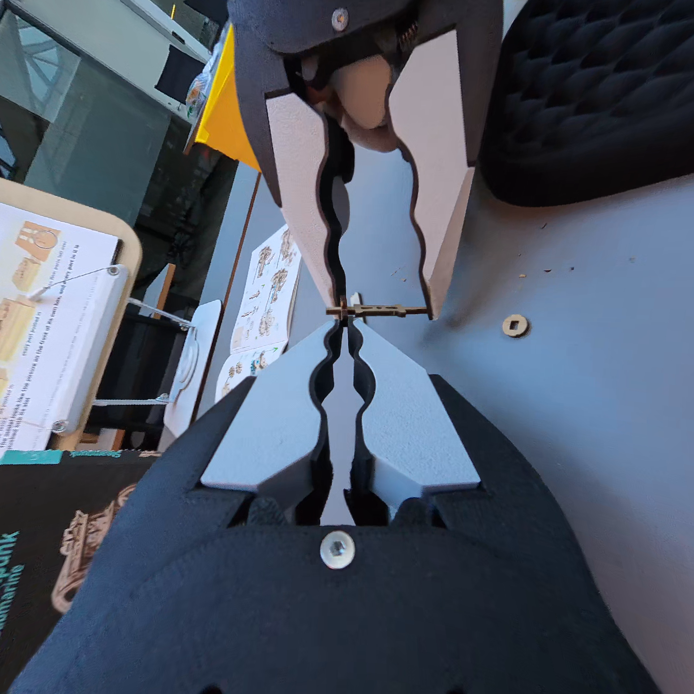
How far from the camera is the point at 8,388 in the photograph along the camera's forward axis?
33.0 cm

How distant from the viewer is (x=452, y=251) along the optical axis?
0.126 metres

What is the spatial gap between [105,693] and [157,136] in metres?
5.219

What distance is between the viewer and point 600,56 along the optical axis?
115 mm

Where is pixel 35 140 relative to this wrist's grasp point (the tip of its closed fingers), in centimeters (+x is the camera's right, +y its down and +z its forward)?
(-334.1, -220.9, 297.6)

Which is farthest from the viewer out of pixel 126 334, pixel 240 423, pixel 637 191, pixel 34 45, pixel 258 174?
pixel 34 45

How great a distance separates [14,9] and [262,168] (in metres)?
5.262

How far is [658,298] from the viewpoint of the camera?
0.323 feet

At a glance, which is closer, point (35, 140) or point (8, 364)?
point (8, 364)

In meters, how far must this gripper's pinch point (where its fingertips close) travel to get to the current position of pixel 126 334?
1.346

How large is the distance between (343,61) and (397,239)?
10.1 centimetres

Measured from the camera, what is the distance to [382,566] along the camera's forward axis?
48 mm

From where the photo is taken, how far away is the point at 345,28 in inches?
3.96

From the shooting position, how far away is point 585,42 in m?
0.120

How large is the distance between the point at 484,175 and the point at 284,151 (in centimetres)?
10.5

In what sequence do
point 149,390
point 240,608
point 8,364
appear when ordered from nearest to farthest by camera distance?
point 240,608 < point 8,364 < point 149,390

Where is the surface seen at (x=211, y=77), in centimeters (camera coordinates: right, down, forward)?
(-87.3, -173.2, 187.4)

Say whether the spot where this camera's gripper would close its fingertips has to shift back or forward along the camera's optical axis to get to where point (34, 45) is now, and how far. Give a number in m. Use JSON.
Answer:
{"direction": "forward", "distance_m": 2.835}

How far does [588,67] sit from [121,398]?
1.495 m

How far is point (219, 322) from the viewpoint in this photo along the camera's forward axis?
0.465 metres

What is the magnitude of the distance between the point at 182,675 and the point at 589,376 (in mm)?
134

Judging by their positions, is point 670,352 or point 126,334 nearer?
point 670,352

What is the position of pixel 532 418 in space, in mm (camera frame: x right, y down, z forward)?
(74, 28, 116)

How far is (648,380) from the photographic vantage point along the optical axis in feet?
0.312

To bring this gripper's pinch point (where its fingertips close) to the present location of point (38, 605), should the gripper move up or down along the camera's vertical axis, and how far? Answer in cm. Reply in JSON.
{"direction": "down", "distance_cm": 24.6}

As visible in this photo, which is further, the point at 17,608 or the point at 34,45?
the point at 34,45

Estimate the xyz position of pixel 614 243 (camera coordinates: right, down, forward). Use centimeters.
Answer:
(10.2, -3.9, 11.1)
